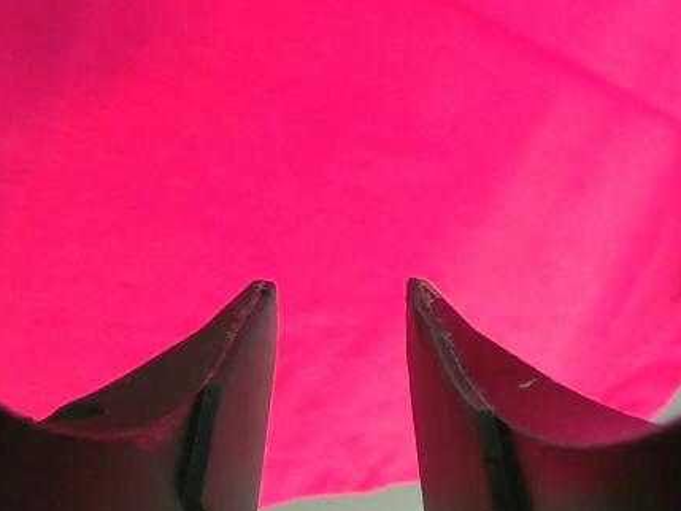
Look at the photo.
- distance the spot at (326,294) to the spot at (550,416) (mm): 212
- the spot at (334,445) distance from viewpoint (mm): 344
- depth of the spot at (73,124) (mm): 186
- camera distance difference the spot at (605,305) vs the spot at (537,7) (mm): 175
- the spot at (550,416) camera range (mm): 74
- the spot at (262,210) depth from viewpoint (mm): 240
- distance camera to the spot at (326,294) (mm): 283
